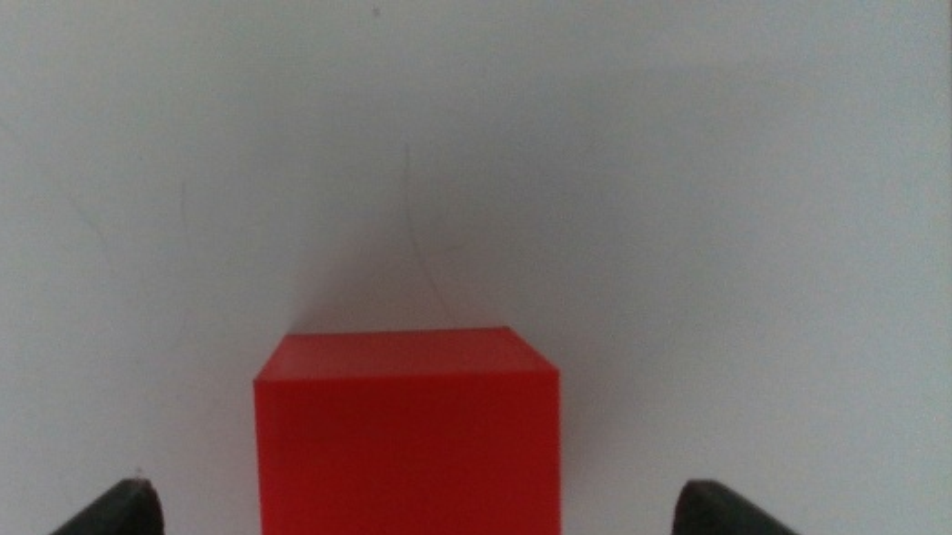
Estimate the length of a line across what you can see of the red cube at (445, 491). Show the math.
Real size ≈ 4.9 cm
Opposite edges: (260, 495), (559, 490)
Size in the image = sqrt((559 - 260)^2 + (495 - 490)^2) = 299 px
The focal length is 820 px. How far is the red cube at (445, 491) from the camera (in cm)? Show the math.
Depth = focal length * real size / size in the image = 820 * 4.9 / 299 = 13.4 cm
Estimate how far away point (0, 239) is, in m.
0.168
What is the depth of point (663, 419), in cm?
17.7
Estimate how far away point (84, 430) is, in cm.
17.6
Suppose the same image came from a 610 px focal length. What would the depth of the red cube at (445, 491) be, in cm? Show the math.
Depth = focal length * real size / size in the image = 610 * 4.9 / 299 = 10.0 cm
